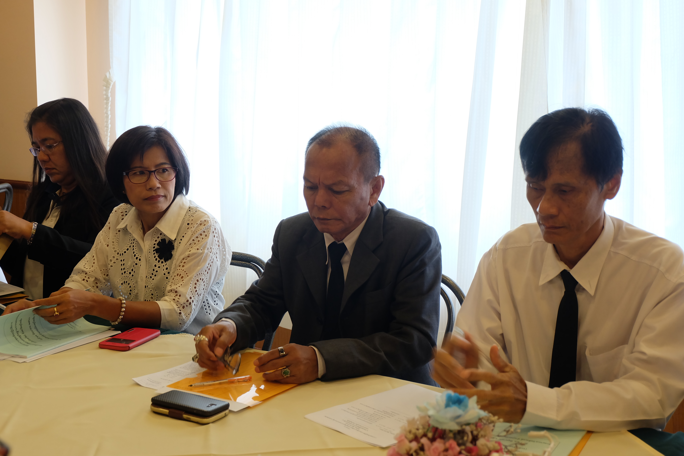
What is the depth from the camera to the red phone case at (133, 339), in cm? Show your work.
Edge pixels: (98, 346), (160, 332)
True span across the view ≈ 15.4 cm
Apparent span = √((160 - 98)² + (346 - 332)²) = 64 px
Focal length ≈ 930 px
Distance from the camera = focal length × true span / apparent span = 930 × 15.4 / 64 = 223.8 cm
